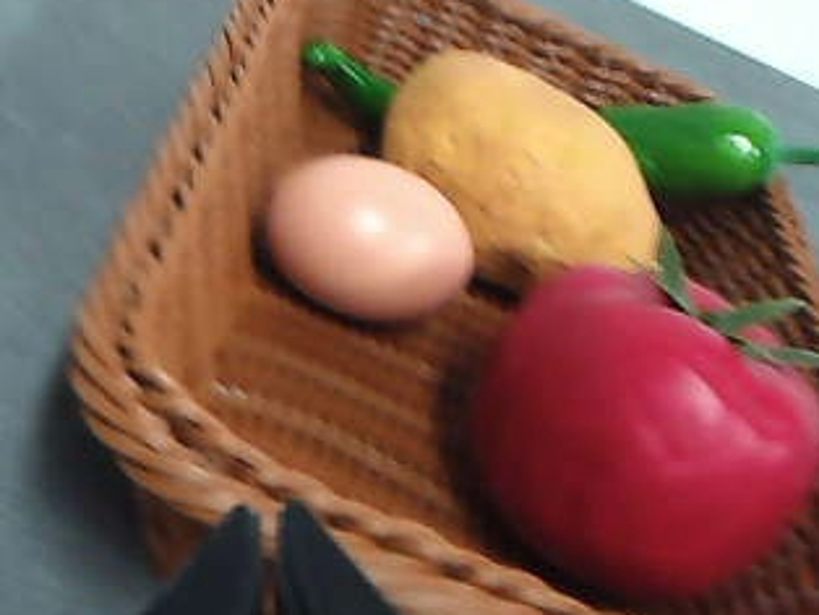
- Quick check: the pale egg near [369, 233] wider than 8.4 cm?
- no
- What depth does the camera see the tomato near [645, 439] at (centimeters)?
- 24.6 cm
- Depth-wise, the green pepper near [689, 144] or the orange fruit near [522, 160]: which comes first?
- the orange fruit
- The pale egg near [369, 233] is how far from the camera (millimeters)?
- 310 mm
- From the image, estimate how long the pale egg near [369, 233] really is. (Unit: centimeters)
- 6.1 cm
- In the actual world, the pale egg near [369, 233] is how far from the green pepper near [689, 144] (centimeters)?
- 14.5 cm
